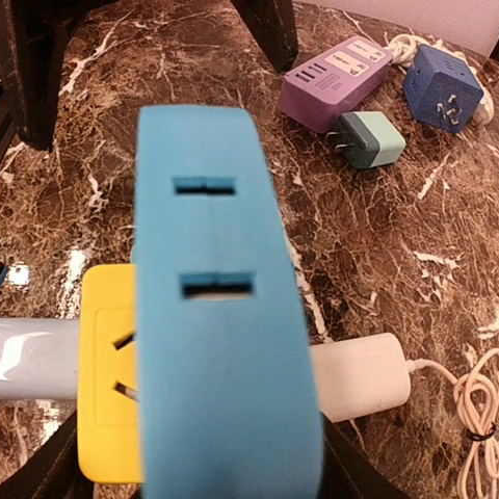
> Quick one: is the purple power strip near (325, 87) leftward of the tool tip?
No
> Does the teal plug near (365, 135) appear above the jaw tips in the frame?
Yes.
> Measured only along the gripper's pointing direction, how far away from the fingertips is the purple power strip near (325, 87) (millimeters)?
In the pointing direction, the distance still to close between the jaws and the purple power strip near (325, 87) is 217 millimeters.
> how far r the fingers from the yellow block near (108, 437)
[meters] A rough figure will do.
The Euclidean distance from the gripper fingertips to the yellow block near (108, 437) is 0.03 meters.
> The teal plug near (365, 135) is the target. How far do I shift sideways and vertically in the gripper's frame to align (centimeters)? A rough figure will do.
In the gripper's frame, pointing the fingers straight at the teal plug near (365, 135) calls for a shift of 12 centimeters right and 6 centimeters up.
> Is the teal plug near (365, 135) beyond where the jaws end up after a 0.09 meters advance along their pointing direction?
Yes
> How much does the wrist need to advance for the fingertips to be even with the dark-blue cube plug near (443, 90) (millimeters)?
The gripper's remaining advance to be level with the dark-blue cube plug near (443, 90) is 227 millimeters.
